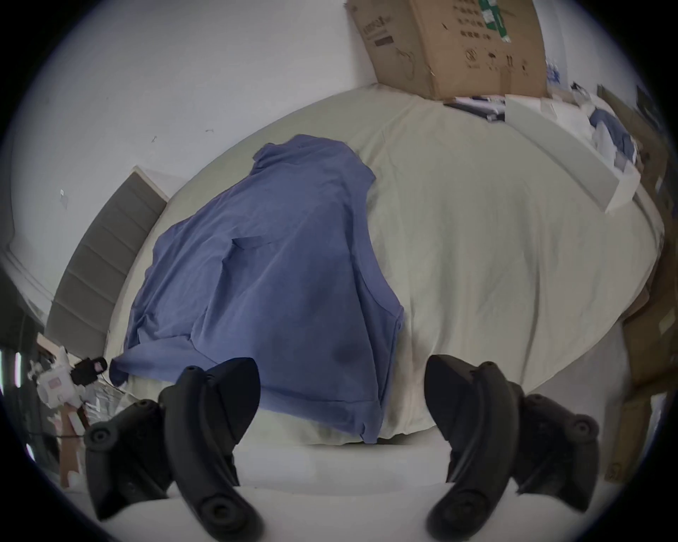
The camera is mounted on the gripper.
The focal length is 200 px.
1. What's the camera depth reading for the surface at (268, 214)?
Close to 286 mm.
2. Estimate the distance from the camera to the surface at (304, 412).
That's 152 mm.
3. Seen from the camera, which is farther off, the surface at (403, 108) or the surface at (464, 300)?
It would be the surface at (403, 108).
